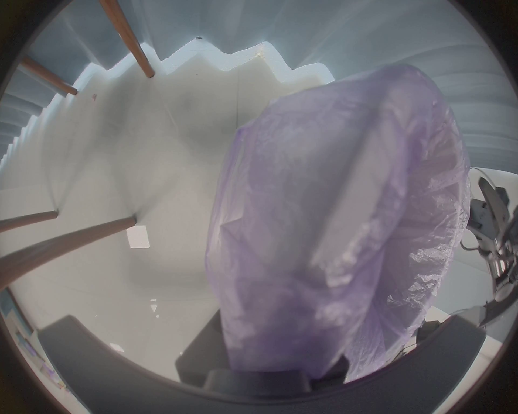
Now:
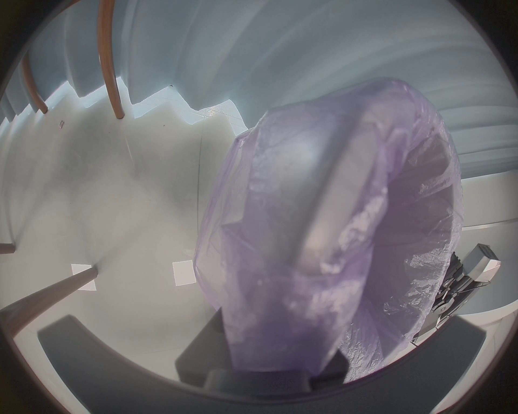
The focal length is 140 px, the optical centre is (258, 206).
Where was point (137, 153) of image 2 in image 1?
[171, 104]
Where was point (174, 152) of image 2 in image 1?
[209, 99]
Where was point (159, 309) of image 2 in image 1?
[193, 257]
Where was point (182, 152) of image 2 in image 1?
[218, 98]
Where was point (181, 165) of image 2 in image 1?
[218, 111]
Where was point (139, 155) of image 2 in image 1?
[173, 106]
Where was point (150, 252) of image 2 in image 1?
[187, 200]
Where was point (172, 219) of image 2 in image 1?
[210, 166]
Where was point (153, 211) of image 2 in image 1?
[190, 159]
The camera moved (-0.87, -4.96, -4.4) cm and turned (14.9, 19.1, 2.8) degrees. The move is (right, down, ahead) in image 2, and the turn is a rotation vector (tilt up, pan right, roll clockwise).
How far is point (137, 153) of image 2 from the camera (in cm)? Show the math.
Same point in image 1: (171, 104)
Lens distortion: too large to triangulate
Depth: about 32.2 cm
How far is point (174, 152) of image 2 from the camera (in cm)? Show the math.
Same point in image 1: (209, 99)
Lens distortion: too large to triangulate
Depth: about 39.0 cm
